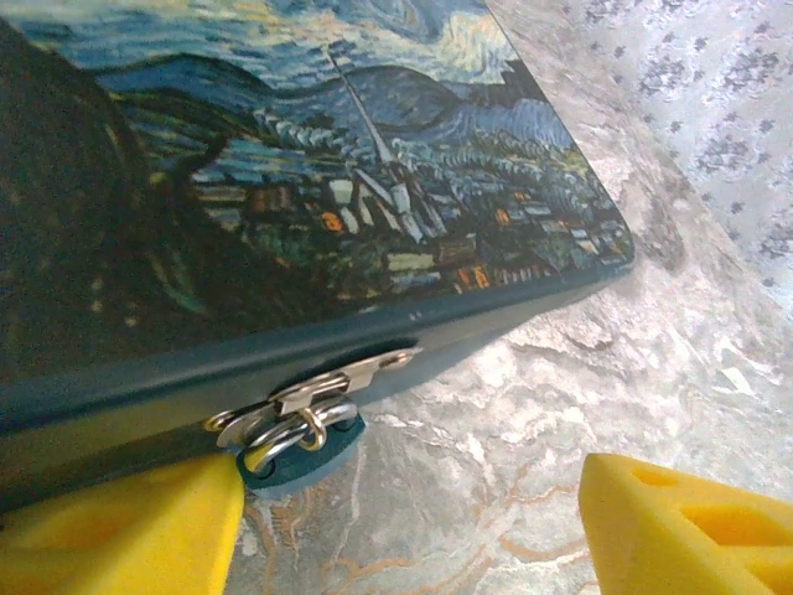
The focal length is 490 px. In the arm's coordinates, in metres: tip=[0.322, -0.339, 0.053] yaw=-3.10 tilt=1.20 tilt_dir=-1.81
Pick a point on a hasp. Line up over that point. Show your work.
Hasp: pixel (335, 384)
Spot straight below the gripper: (322, 519)
Gap right in the image ≈ -0.024 m (as if seen from straight overhead; perspective puts the point's pixel right of the landing spot)
Gap up in the image ≈ 0.008 m
Image right, in the arm's axes = (cos(yaw), sin(yaw)) = (cos(-3.10), sin(-3.10)) = (-0.999, -0.042)
Image up, in the arm's axes = (-sin(yaw), cos(yaw)) = (0.042, -0.999)
Move = gap right × image right + gap up × image up = -0.024 × (-0.999, -0.042) + 0.008 × (0.042, -0.999) = (0.024, -0.007) m
Goal = tip + move = (0.322, -0.339) + (0.024, -0.007) = (0.346, -0.346) m
Distance to move = √(0.024² + (-0.007)²) = 0.025 m
Lined up to begin with (within 0.02 m)? 0.025 ≥ 0.02, so no
